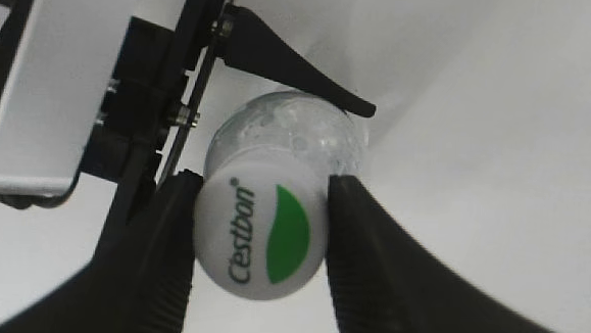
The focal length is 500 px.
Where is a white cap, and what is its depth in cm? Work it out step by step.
Position in the image: (260, 211)
Endpoints: (260, 148), (260, 298)
Size in the image = 298 - 148 = 150 px
Physical size ≈ 3.6 cm
Distance = focal length · physical size / size in the image = 500 · 3.6 / 150 = 12.0 cm
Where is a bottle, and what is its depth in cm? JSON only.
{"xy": [275, 155], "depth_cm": 12.4}
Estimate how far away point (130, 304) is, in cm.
7.0
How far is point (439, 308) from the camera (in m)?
0.068
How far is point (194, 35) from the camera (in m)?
0.219
